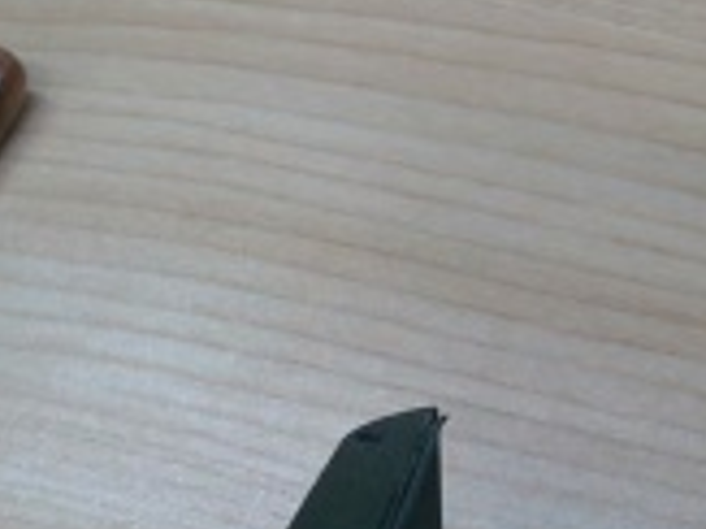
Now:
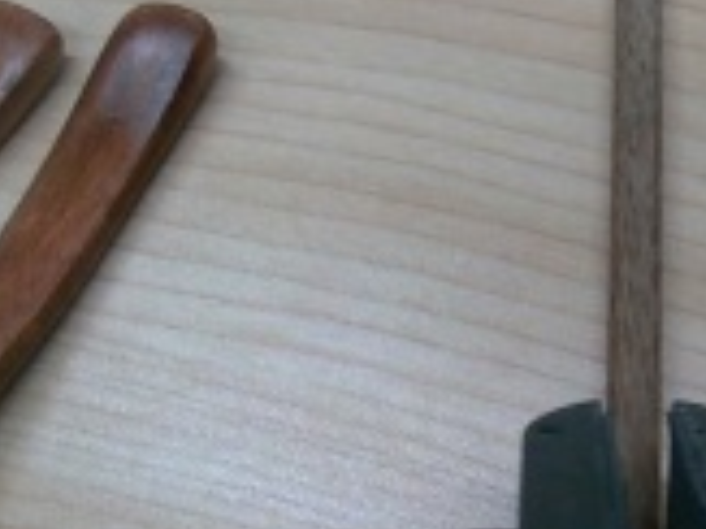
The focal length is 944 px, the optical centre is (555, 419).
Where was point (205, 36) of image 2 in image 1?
[12, 71]
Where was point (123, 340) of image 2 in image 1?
out of view
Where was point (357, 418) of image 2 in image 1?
[145, 418]
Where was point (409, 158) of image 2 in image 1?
[208, 177]
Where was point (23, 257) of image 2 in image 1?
out of view
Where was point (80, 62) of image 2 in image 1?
out of view
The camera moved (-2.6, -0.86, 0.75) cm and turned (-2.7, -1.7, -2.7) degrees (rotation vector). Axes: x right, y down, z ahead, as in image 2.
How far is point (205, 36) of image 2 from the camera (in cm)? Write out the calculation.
In image 1: (12, 71)
Lens distortion: small
Without the rotation = (12, 71) rotated by (2.7, 1.7, 2.7) degrees = (57, 1)
Disparity in x = 57 - 205 = -148 px
Pixels from centre = 57 - 555 = -498 px
Depth = (focal length · move right - pixels from centre · move ahead) / disparity = (944 · (-2.6) - (-498) · 0.75) / (-148) = (-2454.4 - (-373.5)) / (-148) = -2080.9 / (-148) = 14.1 cm
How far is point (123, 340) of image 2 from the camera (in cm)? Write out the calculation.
In image 1: out of view, so can't triangulate
Depth ≈ 12.6 cm
